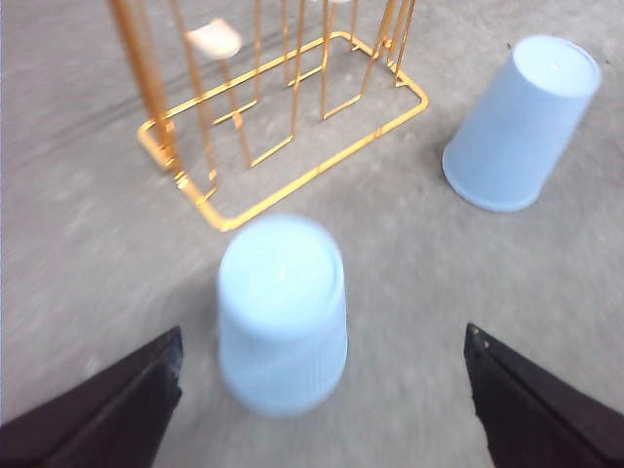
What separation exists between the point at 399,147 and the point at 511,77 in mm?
120

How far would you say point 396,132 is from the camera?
0.404m

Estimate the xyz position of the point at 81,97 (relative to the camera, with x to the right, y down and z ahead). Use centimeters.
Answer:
(-22.0, -12.3, 40.2)

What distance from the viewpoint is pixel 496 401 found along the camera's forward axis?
0.338 feet

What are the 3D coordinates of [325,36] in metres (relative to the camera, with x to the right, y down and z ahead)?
(0.000, -0.196, 0.442)

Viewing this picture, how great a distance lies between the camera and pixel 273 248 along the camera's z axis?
0.674 feet

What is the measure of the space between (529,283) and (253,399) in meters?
0.217

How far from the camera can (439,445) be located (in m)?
0.274

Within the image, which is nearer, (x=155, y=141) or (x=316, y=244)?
(x=316, y=244)

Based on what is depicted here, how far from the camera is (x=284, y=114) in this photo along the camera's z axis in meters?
0.406

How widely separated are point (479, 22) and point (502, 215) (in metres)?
0.256

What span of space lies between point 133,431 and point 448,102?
0.404 m

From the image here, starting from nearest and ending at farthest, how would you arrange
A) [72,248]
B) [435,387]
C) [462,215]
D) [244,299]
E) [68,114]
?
[244,299], [435,387], [72,248], [462,215], [68,114]

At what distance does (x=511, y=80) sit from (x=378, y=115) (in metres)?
0.141

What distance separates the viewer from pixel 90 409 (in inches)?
3.25

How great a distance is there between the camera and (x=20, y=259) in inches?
12.60

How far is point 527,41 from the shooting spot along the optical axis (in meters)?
0.299

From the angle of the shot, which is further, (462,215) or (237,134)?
(237,134)

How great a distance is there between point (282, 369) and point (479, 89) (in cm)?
34.5

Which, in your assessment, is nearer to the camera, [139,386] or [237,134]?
[139,386]

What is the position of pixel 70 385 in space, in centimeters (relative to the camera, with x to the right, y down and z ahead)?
(-15.9, 9.5, 27.9)

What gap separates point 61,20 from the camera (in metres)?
0.454

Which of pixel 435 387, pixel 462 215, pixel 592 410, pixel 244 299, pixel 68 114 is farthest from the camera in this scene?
pixel 68 114
